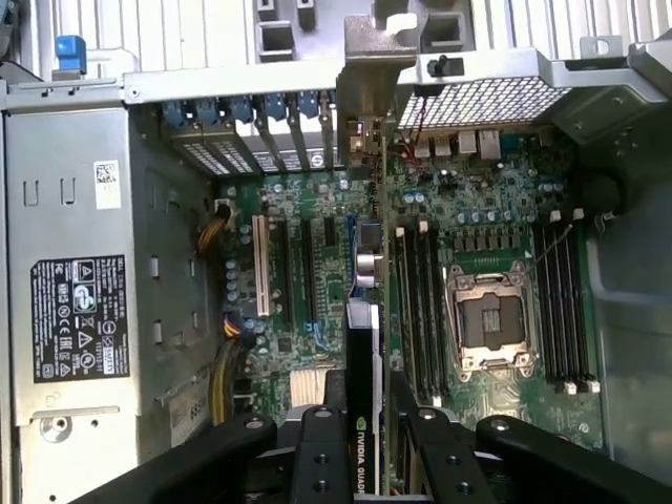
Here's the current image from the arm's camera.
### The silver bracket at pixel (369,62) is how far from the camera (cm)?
13.0 cm

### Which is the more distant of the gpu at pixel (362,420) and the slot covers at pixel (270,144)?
the slot covers

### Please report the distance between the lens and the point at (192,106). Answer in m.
0.251 m

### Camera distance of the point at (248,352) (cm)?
35.9 cm

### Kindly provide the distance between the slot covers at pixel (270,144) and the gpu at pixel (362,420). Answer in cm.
20.8 cm

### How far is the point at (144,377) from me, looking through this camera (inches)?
8.8 in

